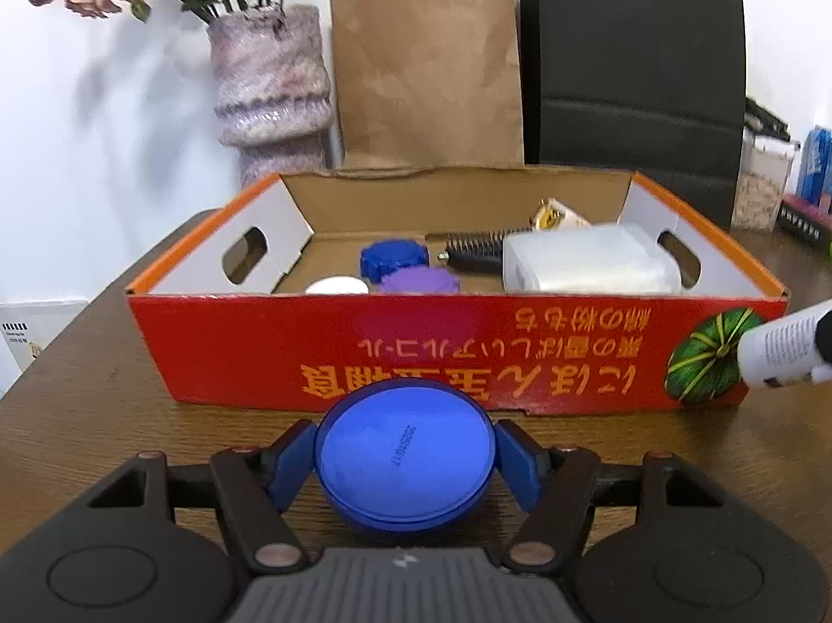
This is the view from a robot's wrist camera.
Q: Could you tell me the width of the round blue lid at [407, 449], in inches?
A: 2.4 inches
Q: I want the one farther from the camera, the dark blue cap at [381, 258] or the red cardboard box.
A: The dark blue cap
